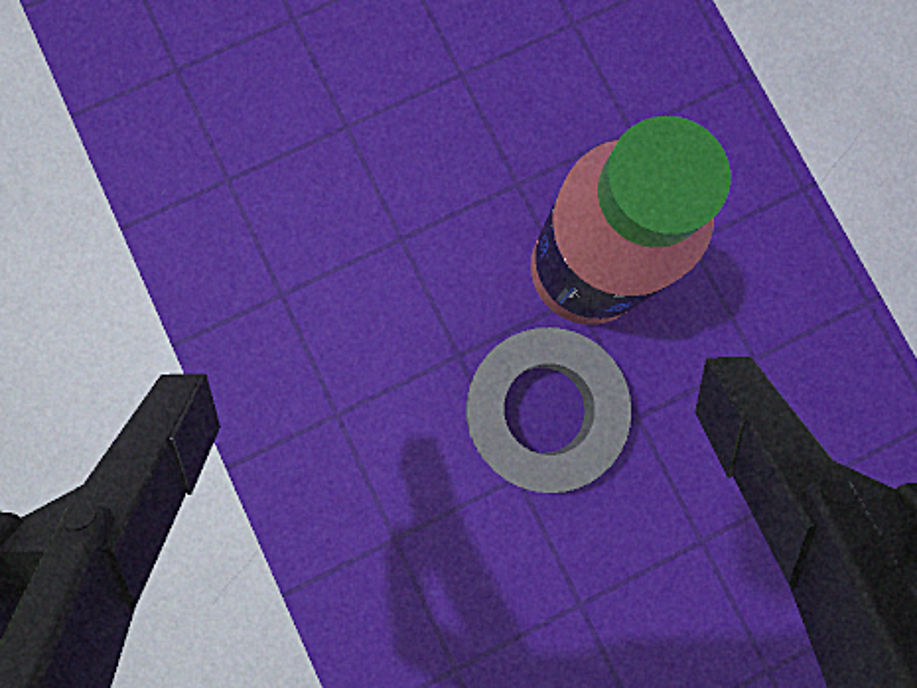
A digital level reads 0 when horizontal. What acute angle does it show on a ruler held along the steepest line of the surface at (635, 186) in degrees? Approximately 0°.
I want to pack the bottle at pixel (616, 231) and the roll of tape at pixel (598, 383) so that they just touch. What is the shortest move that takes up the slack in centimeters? Approximately 0.7 centimetres.
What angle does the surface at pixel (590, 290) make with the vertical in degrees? Approximately 0°.
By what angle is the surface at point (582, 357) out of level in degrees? Approximately 0°.
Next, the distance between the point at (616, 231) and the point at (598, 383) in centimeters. Approximately 7.7 centimetres.
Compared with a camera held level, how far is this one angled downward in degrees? Approximately 83°.
